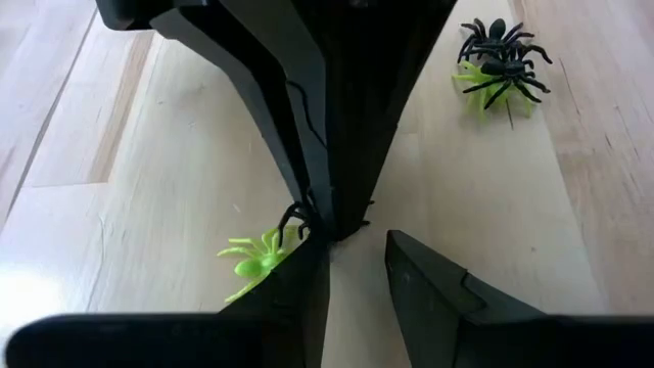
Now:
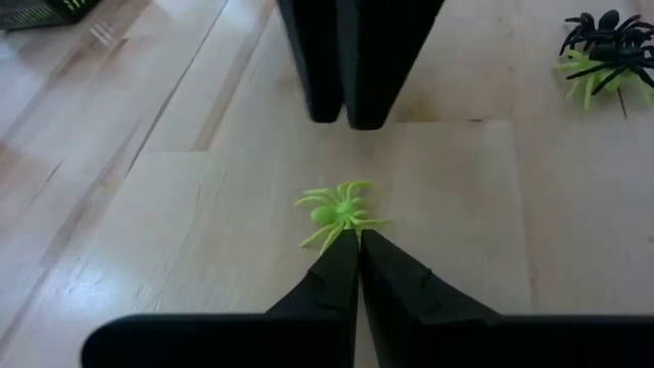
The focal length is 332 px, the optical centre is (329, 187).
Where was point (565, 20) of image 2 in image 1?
[461, 25]
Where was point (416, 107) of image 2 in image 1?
hidden
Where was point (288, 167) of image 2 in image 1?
[201, 197]
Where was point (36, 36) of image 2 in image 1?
out of view
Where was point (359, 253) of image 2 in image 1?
on the gripper
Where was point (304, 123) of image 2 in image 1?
[213, 144]
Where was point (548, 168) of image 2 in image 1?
[451, 182]
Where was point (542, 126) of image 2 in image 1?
[445, 139]
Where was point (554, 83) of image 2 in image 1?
[453, 92]
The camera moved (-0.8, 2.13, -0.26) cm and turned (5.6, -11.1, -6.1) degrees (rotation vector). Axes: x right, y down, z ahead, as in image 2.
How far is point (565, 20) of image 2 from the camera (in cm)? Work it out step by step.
In image 1: (461, 25)
Lens distortion: small
With the camera's turn undone = (461, 25) rotated by (-5.6, 11.1, 6.1) degrees = (552, 68)
Disparity in y = 68 - 20 = 48 px
Pixels from centre = 68 - 187 = -119 px
Depth = (focal length × move down - pixels from centre × move ahead) / disparity = (332 × 2.13 - (-119) × (-0.26)) / 48 = (707.16 - 30.94) / 48 = 676.22 / 48 = 14.1 cm
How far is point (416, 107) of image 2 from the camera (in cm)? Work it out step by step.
In image 1: hidden, so can't triangulate
Estimated depth ≈ 13.7 cm
